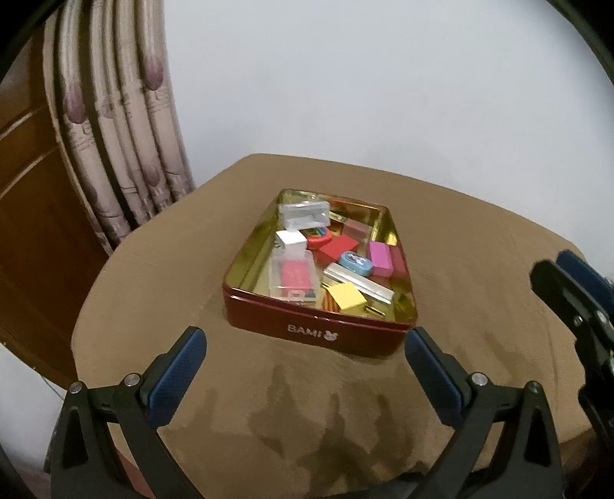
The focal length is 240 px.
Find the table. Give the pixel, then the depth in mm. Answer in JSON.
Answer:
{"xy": [153, 276], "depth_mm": 260}

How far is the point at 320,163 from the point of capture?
597mm

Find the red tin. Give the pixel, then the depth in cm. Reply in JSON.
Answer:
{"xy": [318, 324], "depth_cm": 18.9}

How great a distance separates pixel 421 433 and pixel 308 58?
0.745 meters

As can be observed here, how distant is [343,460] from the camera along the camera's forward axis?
0.458 feet

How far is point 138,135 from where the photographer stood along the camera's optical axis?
1.829ft

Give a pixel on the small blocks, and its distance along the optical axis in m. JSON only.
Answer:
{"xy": [341, 247], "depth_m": 0.306}

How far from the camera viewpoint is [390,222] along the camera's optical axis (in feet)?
1.030

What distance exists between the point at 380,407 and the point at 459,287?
0.210m

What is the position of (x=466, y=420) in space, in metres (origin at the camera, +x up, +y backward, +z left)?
(-0.046, -0.045, -0.047)

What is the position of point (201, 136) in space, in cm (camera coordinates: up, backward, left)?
(44.6, -70.5, 36.6)

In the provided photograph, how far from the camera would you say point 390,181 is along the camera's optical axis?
524mm

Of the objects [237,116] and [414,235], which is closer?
[414,235]

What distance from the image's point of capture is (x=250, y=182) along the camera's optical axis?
0.480 m

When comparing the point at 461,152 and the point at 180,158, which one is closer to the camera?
the point at 461,152

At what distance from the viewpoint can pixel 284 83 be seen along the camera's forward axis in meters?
0.514

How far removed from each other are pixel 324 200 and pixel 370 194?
166 mm

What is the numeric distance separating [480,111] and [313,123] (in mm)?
456

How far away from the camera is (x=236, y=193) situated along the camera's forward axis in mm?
439

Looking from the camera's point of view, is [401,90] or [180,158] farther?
[180,158]
